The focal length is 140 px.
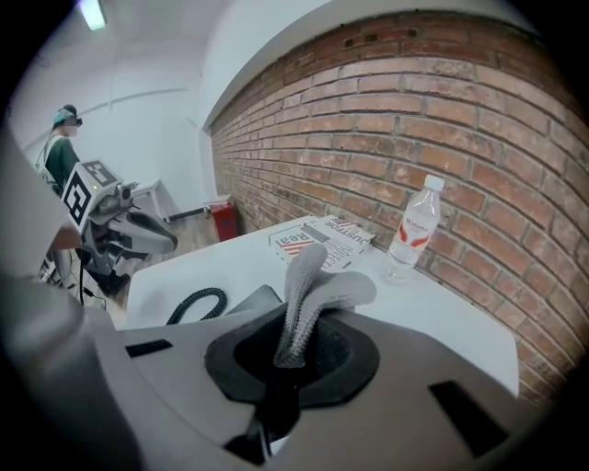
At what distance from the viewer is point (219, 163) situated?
1.585 meters

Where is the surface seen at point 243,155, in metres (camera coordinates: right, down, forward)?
(-0.400, -0.597, 0.931)

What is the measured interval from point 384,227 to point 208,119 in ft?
6.778

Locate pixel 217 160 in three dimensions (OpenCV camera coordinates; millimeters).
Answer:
(-1102, -1042, 1659)

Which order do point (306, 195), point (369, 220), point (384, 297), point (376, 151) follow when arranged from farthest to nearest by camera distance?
point (306, 195) → point (369, 220) → point (376, 151) → point (384, 297)

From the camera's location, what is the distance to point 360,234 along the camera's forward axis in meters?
0.375

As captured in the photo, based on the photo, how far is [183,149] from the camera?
5.406 feet

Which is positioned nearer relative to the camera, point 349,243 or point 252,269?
point 252,269

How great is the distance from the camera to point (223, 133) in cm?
121.9

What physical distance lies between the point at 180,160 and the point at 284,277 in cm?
266.6

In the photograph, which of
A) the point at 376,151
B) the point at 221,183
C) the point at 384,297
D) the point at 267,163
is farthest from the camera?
the point at 221,183

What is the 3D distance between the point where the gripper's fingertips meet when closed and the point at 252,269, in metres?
0.203

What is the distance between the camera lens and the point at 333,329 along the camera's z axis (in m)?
0.061

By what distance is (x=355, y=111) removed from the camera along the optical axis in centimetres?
29.9

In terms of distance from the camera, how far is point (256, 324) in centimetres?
6.4

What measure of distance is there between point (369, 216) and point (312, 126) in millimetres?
374

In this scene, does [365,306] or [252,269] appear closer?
[365,306]

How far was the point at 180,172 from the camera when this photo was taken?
1.787 meters

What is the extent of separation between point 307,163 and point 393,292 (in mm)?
497

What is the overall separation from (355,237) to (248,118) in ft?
3.290

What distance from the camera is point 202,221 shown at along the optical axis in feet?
6.747

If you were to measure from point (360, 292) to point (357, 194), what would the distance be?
0.358 m

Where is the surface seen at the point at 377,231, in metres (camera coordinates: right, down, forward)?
(0.235, -0.010, 0.369)

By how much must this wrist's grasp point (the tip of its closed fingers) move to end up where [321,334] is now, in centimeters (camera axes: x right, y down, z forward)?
(2.2, 0.4, -3.7)

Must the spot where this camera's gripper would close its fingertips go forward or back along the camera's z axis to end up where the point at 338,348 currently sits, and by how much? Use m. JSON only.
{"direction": "back", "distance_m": 0.050}

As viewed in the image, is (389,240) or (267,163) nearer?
(389,240)

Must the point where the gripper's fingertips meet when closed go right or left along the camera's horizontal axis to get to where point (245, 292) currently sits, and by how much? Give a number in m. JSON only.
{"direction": "left", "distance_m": 0.088}
